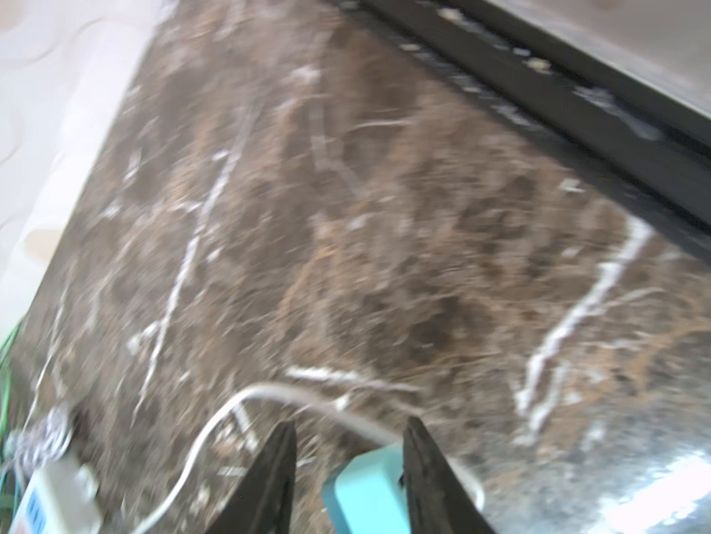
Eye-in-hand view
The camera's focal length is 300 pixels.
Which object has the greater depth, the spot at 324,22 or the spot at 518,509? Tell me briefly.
That's the spot at 324,22.
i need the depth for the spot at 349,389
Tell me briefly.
It's about 6.9 in away.
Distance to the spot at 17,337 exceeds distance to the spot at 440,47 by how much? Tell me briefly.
Depth difference is 7.7 in.
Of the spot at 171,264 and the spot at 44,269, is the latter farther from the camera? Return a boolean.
true
